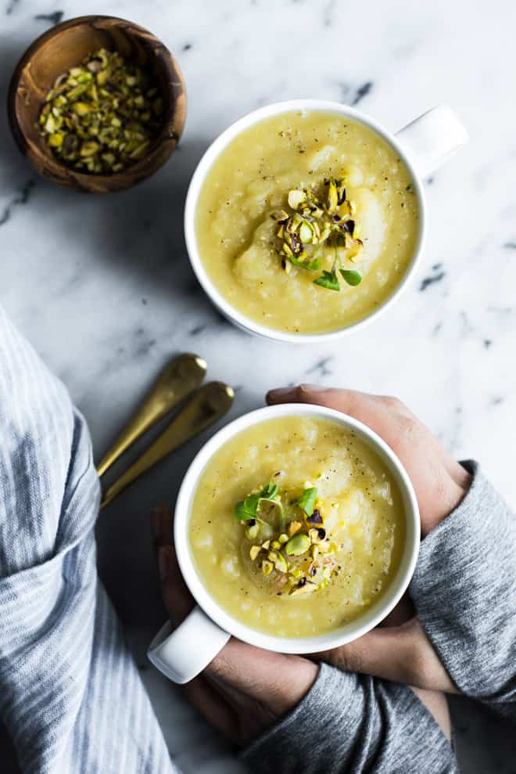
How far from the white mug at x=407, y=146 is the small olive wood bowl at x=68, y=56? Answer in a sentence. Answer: The white mug at x=407, y=146 lies at a distance from the small olive wood bowl at x=68, y=56 of about 18 cm.
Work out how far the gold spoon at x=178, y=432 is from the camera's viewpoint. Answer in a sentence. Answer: Relative to the camera, the gold spoon at x=178, y=432 sits at a depth of 67 cm.
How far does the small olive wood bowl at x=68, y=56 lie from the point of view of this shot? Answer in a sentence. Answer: The camera sees the small olive wood bowl at x=68, y=56 at a depth of 66 cm.
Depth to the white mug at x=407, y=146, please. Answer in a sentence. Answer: The camera is separated from the white mug at x=407, y=146 by 61 cm.
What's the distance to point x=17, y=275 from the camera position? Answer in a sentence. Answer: In this image, the depth of point x=17, y=275 is roughly 68 cm.
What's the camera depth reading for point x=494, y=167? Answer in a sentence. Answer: Point x=494, y=167 is at a depth of 69 cm.
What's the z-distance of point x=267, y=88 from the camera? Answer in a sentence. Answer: The depth of point x=267, y=88 is 68 cm.
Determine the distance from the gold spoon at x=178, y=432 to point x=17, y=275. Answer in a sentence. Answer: distance from the gold spoon at x=178, y=432 to point x=17, y=275 is roughly 12 cm
